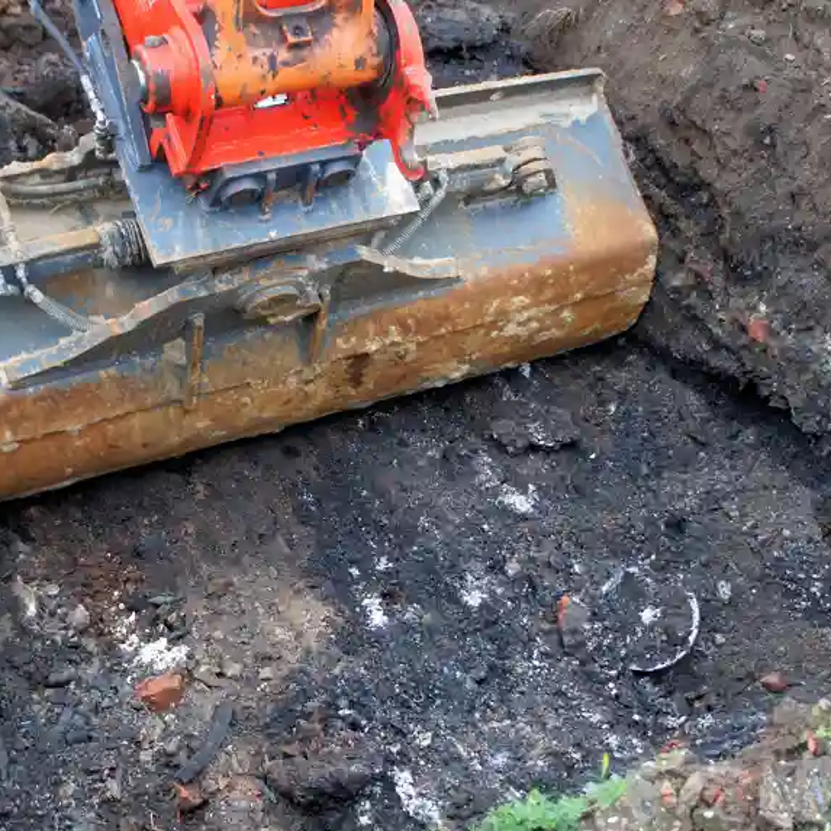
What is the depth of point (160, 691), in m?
4.60
